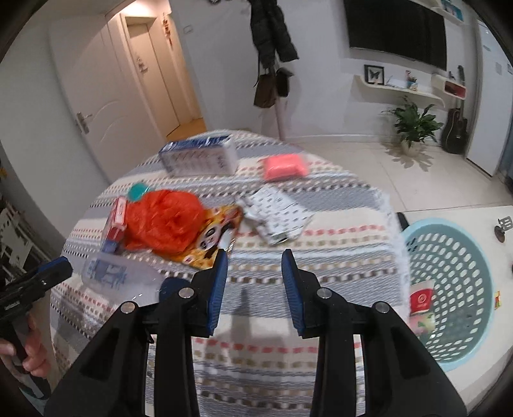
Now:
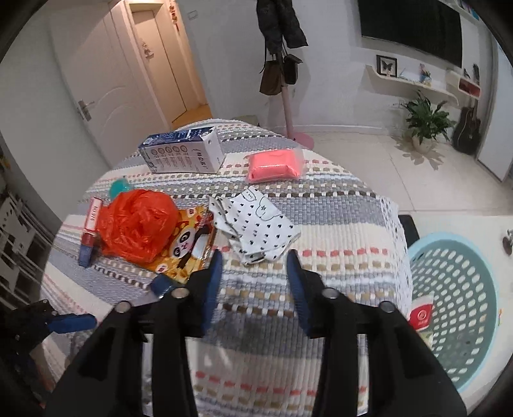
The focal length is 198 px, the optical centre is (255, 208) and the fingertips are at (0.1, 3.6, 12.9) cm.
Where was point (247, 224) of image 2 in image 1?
[269, 213]
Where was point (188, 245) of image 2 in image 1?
[214, 239]
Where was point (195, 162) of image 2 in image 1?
[214, 165]
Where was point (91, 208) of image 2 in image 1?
[117, 205]
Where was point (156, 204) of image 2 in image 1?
[186, 201]
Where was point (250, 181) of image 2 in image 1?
[266, 179]
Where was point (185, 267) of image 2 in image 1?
[211, 258]
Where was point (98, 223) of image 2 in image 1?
[128, 217]
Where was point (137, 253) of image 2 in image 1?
[169, 243]
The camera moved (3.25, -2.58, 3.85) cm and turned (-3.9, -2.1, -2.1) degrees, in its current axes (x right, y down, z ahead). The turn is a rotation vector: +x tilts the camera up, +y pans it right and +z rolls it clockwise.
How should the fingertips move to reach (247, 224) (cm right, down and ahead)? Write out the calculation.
Same point in image 1: (269, 213)
Lens distortion: small
Without the rotation = (269, 213) rotated by (3.9, 2.1, 2.1) degrees = (276, 200)
Shift in x = 276 - 247 = 29 px
Pixels from centre = 276 - 255 = 21 px
Depth = (focal length * move right - pixels from centre * move ahead) / shift = (198 * 3.25 - 21 * 3.85) / 29 = (643.5 - 80.85) / 29 = 562.65 / 29 = 19.4 cm
Right of the camera = (x - centre x) * depth / focal length = (247 - 255) * 19.4 / 198 = -0.8 cm
Down from the camera = (y - centre y) * depth / focal length = (224 - 208) * 19.4 / 198 = 1.6 cm
From the fingertips = (right, down, depth) - fingertips = (-0.8, 1.6, 19.4) - (0.1, 3.6, 12.9) = (-0.9, -2.0, 6.5) cm
Is that point where the fingertips would close? no
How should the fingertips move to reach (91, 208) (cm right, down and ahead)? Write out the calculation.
Same point in image 1: (117, 205)
Lens distortion: too large to triangulate
Estimated depth: about 18.9 cm
Right of the camera: about -21.2 cm
Down from the camera: about -0.1 cm
From the fingertips = (right, down, depth) - fingertips = (-21.2, -0.1, 18.9) - (0.1, 3.6, 12.9) = (-21.3, -3.7, 6.0) cm
Is that point where the fingertips would close? no
